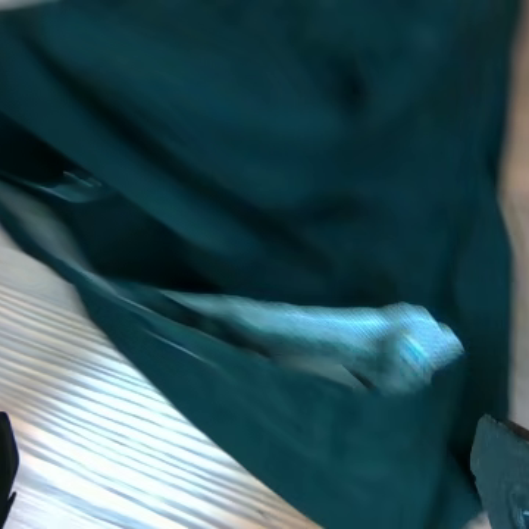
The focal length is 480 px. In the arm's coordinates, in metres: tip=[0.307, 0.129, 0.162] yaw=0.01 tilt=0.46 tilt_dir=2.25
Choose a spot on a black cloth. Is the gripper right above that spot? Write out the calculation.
Black cloth: at (250, 141)
Going straight down, the gripper lands at: (346, 305)
Error right in the image ≈ -0.051 m
Error up in the image ≈ 0.089 m
Image right, in the arm's axes = (cos(yaw), sin(yaw)) = (cos(0.01), sin(0.01)) = (1.000, 0.010)
Image up, in the arm's axes = (-sin(yaw), cos(yaw)) = (-0.010, 1.000)
Move = error right × image right + error up × image up = -0.051 × (1.000, 0.010) + 0.089 × (-0.010, 1.000) = (-0.052, 0.088) m
Target = tip + move = (0.307, 0.129) + (-0.052, 0.088) = (0.255, 0.217) m
Distance to move = √((-0.052)² + 0.088²) = 0.102 m
Lined up (within 0.02 m)? 0.102 ≥ 0.02, so no
